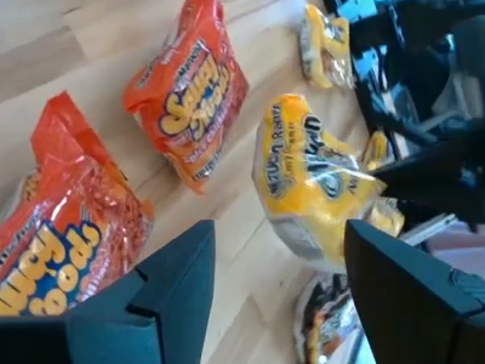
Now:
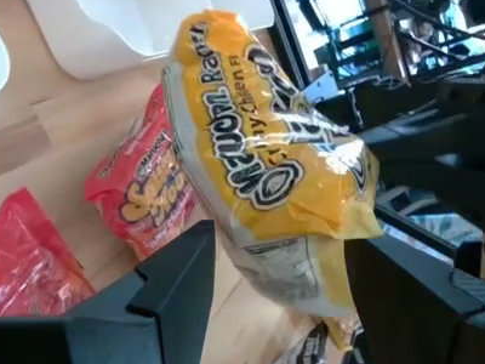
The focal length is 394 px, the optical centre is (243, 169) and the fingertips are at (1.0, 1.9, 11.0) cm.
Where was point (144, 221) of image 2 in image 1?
[184, 134]
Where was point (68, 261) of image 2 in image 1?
[113, 171]
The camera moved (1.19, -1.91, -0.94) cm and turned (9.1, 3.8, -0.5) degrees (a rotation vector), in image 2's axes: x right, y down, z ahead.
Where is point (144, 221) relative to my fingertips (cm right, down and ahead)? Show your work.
Match in image 1: (184, 134)
Lens distortion: small
With the camera's turn undone = (184, 134) rotated by (-9.1, -3.8, 0.5) degrees = (157, 196)
Disparity in y = 196 - 221 = -25 px
Pixels from centre = 196 - 169 = 27 px
Depth = (focal length * move down - pixels from centre * move ahead) / disparity = (394 * (-1.91) - 27 * (-0.94)) / (-25) = (-752.54 - (-25.38)) / (-25) = -727.16 / (-25) = 29.1 cm
Right of the camera = (x - centre x) * depth / focal length = (144 - 243) * 29.1 / 394 = -7.3 cm
Down from the camera = (y - centre y) * depth / focal length = (221 - 169) * 29.1 / 394 = 3.8 cm
Offset = (right, down, depth) - fingertips = (-7.3, 3.8, 29.1) - (1.0, 1.9, 11.0) = (-8.3, 1.9, 18.1) cm
Would the fingertips close on that exact spot? no
